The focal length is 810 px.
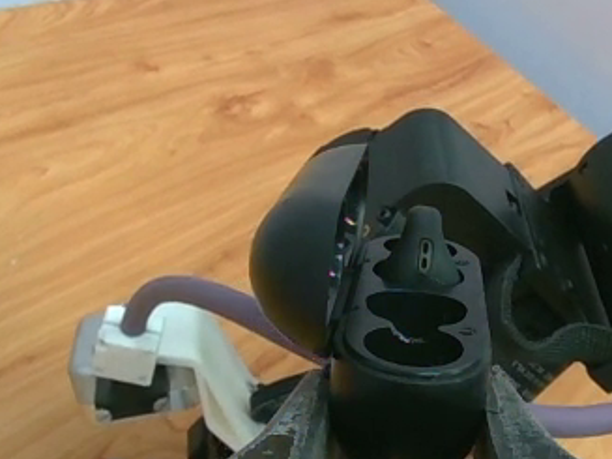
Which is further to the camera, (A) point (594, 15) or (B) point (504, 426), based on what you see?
(A) point (594, 15)

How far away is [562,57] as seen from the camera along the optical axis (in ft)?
2.93

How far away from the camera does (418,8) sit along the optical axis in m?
0.90

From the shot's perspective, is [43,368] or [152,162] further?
[152,162]

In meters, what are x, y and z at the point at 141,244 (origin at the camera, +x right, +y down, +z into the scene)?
(-0.100, 0.010, 0.520)

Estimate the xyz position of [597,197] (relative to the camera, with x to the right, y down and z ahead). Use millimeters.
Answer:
(99, -11, 265)

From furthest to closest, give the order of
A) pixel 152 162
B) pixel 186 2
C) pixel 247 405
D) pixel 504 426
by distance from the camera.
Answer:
pixel 186 2 > pixel 152 162 > pixel 247 405 > pixel 504 426

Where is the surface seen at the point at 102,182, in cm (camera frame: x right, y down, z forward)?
(-12.8, -2.9, 54.6)

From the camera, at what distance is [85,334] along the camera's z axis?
0.28 meters

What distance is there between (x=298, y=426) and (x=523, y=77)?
822 millimetres

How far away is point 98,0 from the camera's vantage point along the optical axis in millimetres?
689

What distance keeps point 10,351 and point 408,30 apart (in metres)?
0.56

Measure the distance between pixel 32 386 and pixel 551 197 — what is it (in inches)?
11.13

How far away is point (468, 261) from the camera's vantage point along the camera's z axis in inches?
5.59

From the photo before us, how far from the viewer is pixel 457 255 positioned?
0.14 metres

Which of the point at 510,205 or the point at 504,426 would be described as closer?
the point at 504,426

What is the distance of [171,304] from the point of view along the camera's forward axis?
0.944ft

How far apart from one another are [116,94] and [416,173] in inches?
16.83

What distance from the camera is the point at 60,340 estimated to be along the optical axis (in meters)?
0.45

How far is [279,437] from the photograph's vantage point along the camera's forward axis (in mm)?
110

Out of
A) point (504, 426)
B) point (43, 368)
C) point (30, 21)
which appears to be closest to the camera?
point (504, 426)

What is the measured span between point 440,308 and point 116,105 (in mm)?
509

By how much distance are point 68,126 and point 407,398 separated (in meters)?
0.50
